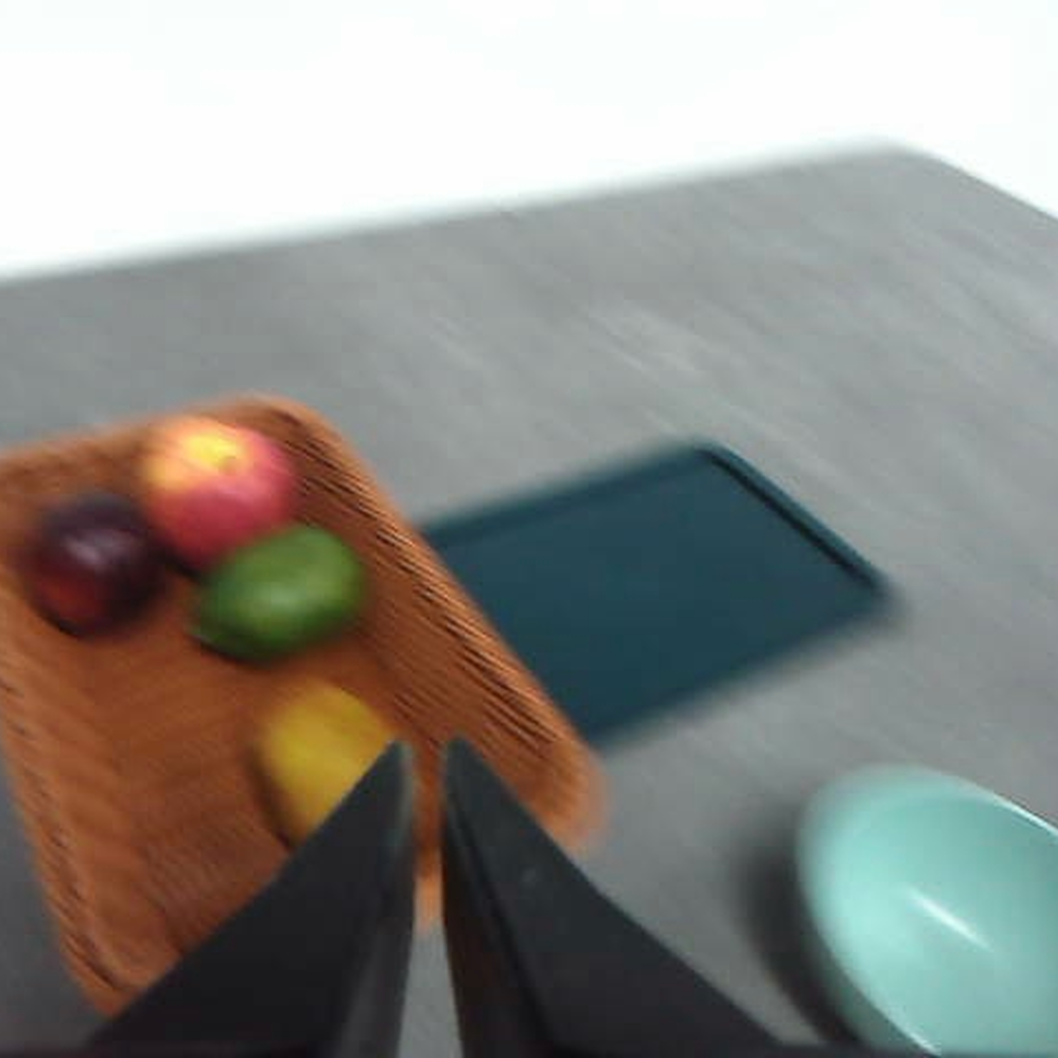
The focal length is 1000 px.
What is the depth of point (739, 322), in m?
0.797
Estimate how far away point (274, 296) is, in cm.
75.9
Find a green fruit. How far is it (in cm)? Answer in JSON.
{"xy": [287, 589], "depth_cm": 44.6}
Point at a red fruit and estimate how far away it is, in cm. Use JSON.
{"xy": [95, 556], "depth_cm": 44.5}
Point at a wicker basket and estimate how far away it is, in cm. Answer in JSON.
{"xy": [126, 726], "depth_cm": 44.0}
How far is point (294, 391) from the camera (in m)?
0.668
